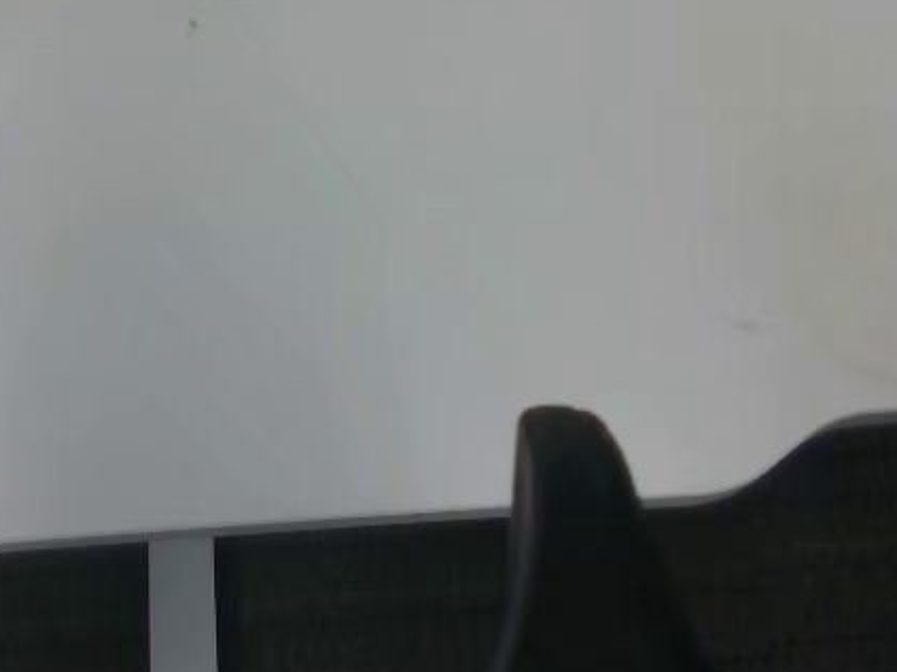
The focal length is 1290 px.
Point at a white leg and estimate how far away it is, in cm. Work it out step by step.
Position in the image: (185, 656)
Opposite edges: (149, 619), (215, 619)
Span in pixels = 215 - 149 = 66 px
Physical span ~ 6.1 cm
Depth = focal length * physical span / span in pixels = 1290 * 6.1 / 66 = 119.2 cm
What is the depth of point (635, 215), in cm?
51.2
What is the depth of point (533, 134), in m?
0.53
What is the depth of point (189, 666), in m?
1.19
